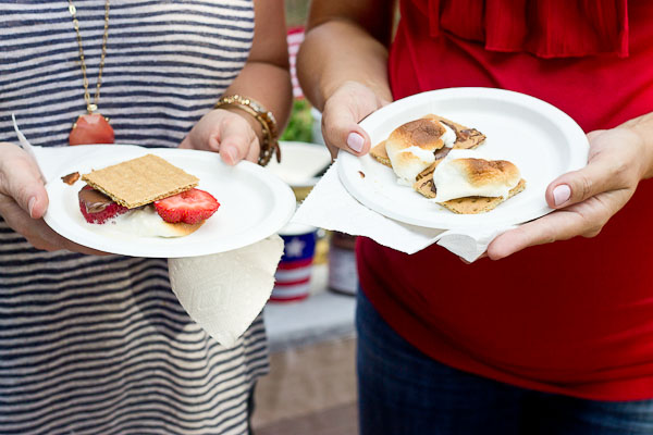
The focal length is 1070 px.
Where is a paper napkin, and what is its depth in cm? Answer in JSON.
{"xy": [383, 228], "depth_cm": 76.6}
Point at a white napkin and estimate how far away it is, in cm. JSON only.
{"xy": [205, 276], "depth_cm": 78.1}
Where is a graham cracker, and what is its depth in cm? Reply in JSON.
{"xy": [140, 181], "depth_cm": 81.2}
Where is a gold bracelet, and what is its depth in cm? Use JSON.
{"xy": [261, 119], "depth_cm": 92.8}
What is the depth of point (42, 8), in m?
0.83
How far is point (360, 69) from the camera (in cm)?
92.9
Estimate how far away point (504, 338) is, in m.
0.86
